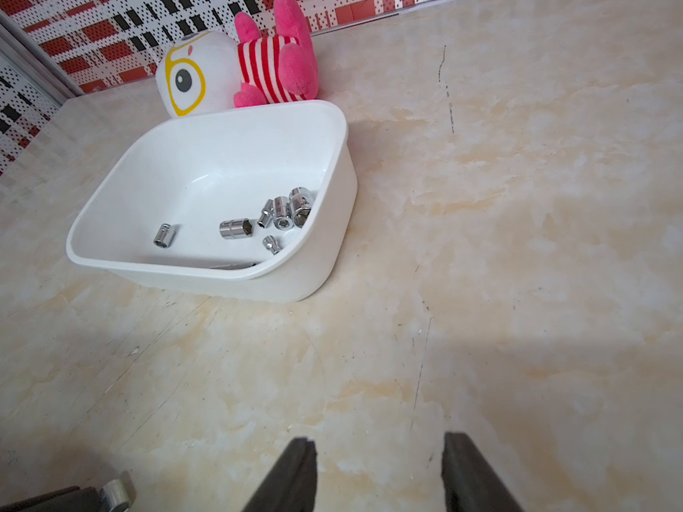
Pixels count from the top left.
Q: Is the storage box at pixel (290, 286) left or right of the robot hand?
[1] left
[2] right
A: [1] left
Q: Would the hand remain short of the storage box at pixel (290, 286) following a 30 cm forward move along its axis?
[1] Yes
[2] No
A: [2] No
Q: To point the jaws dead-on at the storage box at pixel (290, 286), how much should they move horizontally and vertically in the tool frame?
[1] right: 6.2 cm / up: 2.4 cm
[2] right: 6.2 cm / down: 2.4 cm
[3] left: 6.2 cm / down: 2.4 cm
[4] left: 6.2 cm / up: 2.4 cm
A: [3] left: 6.2 cm / down: 2.4 cm
